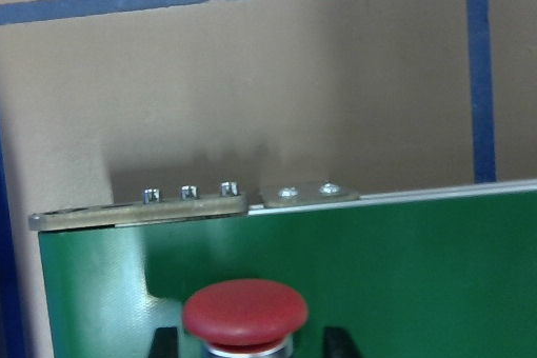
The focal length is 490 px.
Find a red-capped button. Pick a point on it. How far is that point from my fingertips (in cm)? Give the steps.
Where the fingertips would meet: pixel (257, 354), depth ~ 16.0 cm
Red-capped button: pixel (241, 314), depth ~ 14.7 cm
Forward = object depth - fingertip depth = 14.7 - 16.0 = -1.3 cm
Right of the fingertips ~ -0.6 cm
Down from the fingertips ~ -1.7 cm
Total distance = sqrt(forward**2 + right**2 + down**2) = sqrt((-1.3)**2 + (-0.6)**2 + (-1.7)**2) = 2.2 cm
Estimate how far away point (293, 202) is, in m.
0.173
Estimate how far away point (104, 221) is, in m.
0.175
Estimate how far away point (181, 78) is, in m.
0.239
